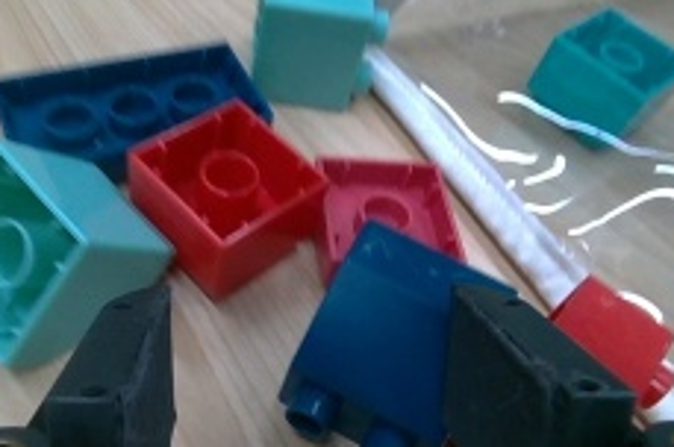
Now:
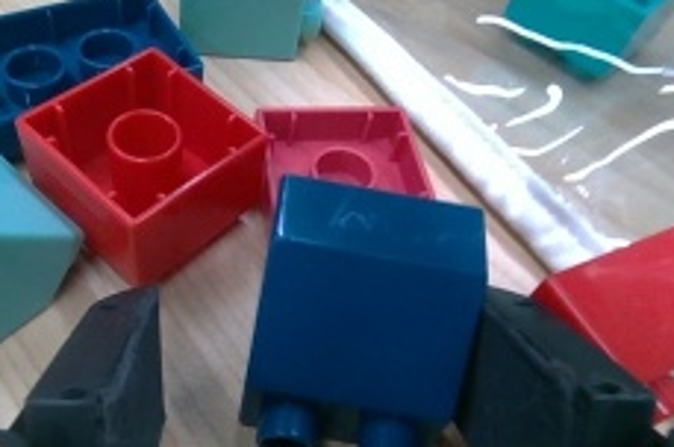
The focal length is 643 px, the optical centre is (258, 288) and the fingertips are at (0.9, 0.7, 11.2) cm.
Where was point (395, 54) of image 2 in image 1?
[432, 115]
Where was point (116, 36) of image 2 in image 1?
[201, 84]
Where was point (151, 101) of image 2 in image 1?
[235, 145]
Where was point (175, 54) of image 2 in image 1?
[252, 105]
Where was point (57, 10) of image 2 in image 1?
[153, 60]
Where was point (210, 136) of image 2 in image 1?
[282, 178]
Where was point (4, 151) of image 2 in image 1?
[110, 175]
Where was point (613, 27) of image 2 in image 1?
[615, 111]
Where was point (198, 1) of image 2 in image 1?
[270, 58]
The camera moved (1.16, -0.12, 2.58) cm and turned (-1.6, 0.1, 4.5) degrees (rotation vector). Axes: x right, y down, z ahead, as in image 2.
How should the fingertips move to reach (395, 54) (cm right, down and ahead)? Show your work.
Match in image 1: (432, 115)
Lens distortion: small
With the camera's turn undone = (432, 115) rotated by (1.6, -0.1, -4.5) degrees = (417, 82)
Disparity in y = 82 - 54 = 28 px
Pixels from centre = 82 - 288 = -206 px
Depth = (focal length × move down - pixels from centre × move ahead) / disparity = (643 × (-0.12) - (-206) × 2.58) / 28 = (-77.16 - (-531.48)) / 28 = 454.32 / 28 = 16.2 cm
Right of the camera = (x - centre x) × depth / focal length = (395 - 258) × 16.2 / 643 = 3.5 cm
Down from the camera = (y - centre y) × depth / focal length = (54 - 288) × 16.2 / 643 = -5.9 cm
Offset = (right, down, depth) - fingertips = (3.5, -5.9, 16.2) - (0.9, 0.7, 11.2) = (2.6, -6.6, 5.0) cm
Between the fingers? no
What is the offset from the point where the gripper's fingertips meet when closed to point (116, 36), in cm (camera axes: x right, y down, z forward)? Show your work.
Match in image 1: (201, 84)
Lens distortion: small
With the camera's turn undone = (201, 84) rotated by (1.6, -0.1, -4.5) degrees = (183, 69)
Disparity in x = 183 - 116 = 67 px
Pixels from centre = 183 - 258 = -75 px
Depth = (focal length × move right - pixels from centre × move ahead) / disparity = (643 × 1.16 - (-75) × 2.58) / 67 = (745.88 - (-193.5)) / 67 = 939.38 / 67 = 14.0 cm
Right of the camera = (x - centre x) × depth / focal length = (116 - 258) × 14.0 / 643 = -3.1 cm
Down from the camera = (y - centre y) × depth / focal length = (36 - 288) × 14.0 / 643 = -5.5 cm
Offset = (right, down, depth) - fingertips = (-3.1, -5.5, 14.0) - (0.9, 0.7, 11.2) = (-4.0, -6.2, 2.8) cm
Between the fingers? no
